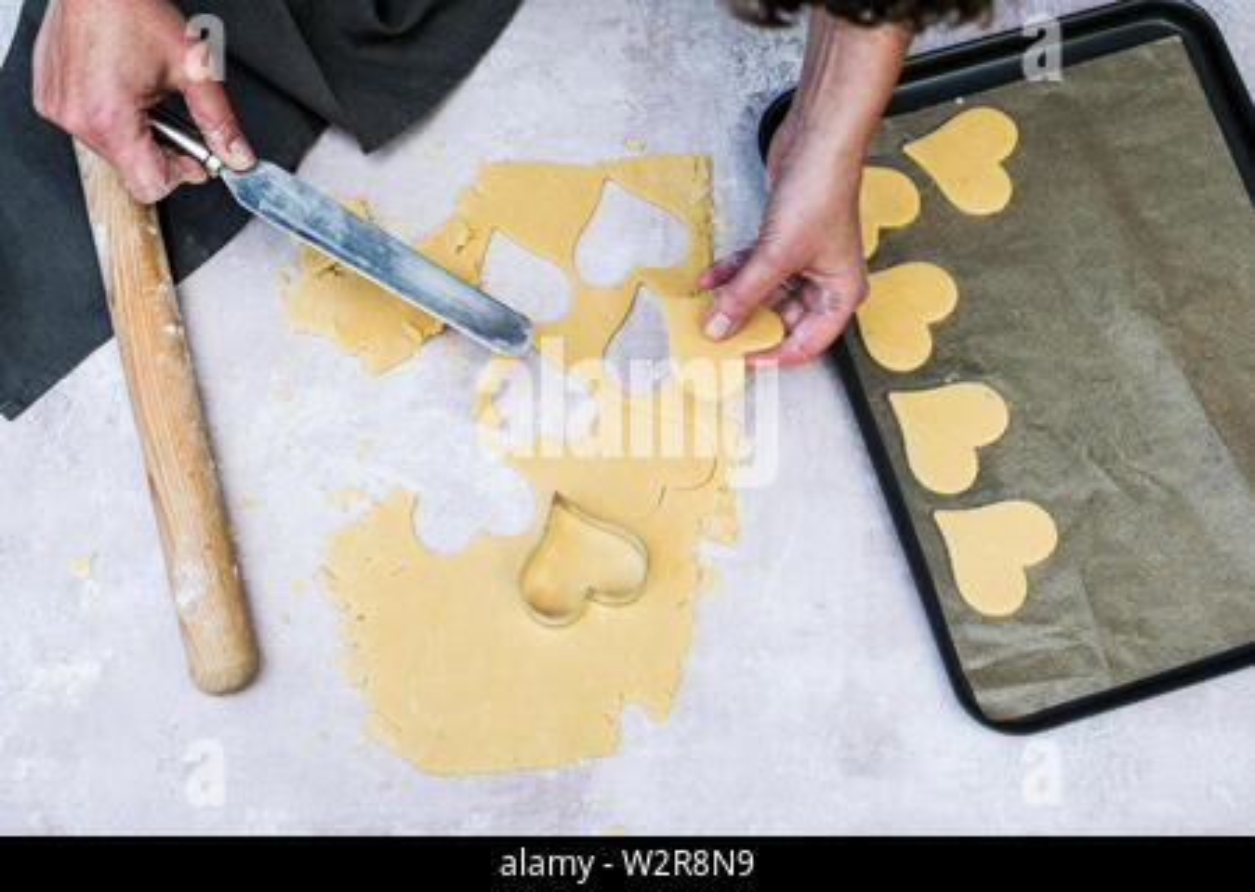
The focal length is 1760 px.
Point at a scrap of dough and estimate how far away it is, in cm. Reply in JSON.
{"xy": [662, 491], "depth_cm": 93.6}
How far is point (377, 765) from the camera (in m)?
0.915
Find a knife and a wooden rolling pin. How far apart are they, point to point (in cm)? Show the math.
Knife: at (355, 243), depth ≈ 89.8 cm
Wooden rolling pin: at (171, 433), depth ≈ 91.0 cm
Gap across the image ≈ 13.7 cm
Depth gap = 91.0 - 89.8 = 1.2 cm
Total distance = √(gap across the image² + depth gap²) = √(13.7² + 1.2²) = 13.8 cm
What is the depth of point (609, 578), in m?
0.927
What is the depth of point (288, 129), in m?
0.965
